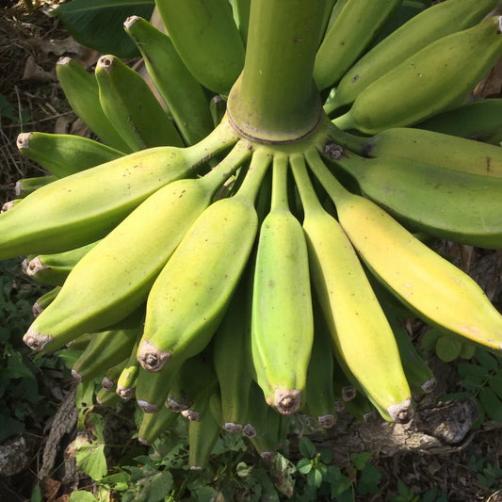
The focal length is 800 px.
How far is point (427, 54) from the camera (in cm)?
50.5
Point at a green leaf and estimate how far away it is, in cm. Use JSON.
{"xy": [91, 461], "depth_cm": 86.7}
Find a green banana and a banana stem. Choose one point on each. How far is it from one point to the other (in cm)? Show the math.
Green banana: at (351, 304), depth ≈ 45.8 cm
Banana stem: at (305, 186), depth ≈ 50.4 cm
Gap in the image plane ≈ 7.5 cm
Depth gap = 50.4 - 45.8 = 4.6 cm
Distance = √(gap in the image plane² + depth gap²) = √(7.5² + 4.6²) = 8.8 cm
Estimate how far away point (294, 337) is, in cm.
43.9
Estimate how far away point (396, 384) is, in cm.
43.2
